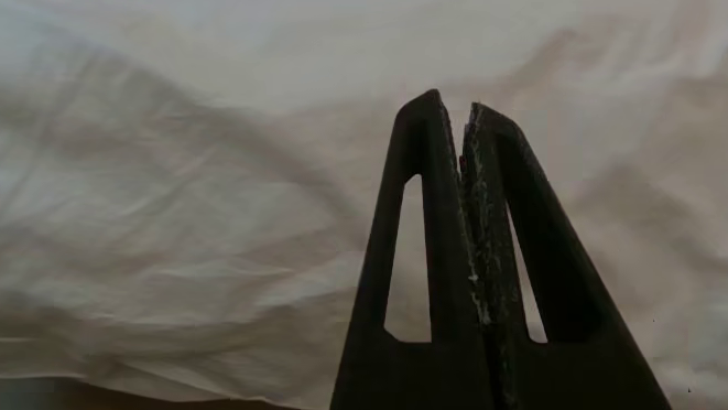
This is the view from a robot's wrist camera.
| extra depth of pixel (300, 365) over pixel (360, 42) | 7.2 cm |
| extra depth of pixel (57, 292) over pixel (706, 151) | 5.5 cm |
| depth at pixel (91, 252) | 40.3 cm |
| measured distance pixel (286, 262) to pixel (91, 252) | 10.8 cm |
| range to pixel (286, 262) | 39.1 cm |
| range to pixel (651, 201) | 36.3 cm |
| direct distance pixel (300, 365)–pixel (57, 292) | 14.4 cm |
